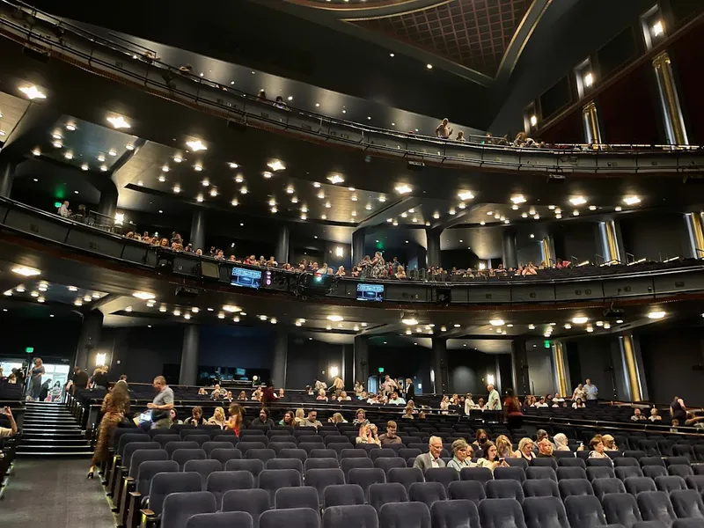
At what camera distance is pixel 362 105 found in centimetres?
2327

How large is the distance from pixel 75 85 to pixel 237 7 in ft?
36.0

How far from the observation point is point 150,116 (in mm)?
12781

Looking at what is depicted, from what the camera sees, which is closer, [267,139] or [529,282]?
[267,139]

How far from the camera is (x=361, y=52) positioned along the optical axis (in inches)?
909

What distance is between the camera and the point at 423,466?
614cm

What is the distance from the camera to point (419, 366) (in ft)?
97.1

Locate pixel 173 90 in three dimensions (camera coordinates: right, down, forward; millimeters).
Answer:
(-4689, -4573, 12430)

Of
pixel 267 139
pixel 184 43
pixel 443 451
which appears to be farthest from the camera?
pixel 184 43

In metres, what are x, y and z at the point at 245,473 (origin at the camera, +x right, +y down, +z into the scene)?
(-1.12, 2.20, 4.96)

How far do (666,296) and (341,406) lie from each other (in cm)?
1163

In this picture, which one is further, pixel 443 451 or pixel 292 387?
pixel 292 387

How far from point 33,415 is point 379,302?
11.6 m

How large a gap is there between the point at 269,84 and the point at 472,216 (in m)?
11.5

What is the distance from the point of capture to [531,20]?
75.5 feet

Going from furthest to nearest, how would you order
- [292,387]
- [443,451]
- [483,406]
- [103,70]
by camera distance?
[292,387] > [483,406] > [103,70] > [443,451]

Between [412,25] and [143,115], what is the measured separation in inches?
620

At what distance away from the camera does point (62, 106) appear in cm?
1221

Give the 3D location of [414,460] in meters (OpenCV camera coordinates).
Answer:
(0.87, 2.73, 6.55)

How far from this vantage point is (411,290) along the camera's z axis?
62.0 feet

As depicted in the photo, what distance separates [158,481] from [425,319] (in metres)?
16.6

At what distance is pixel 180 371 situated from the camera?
22.1m

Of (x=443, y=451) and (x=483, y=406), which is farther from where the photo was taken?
(x=483, y=406)
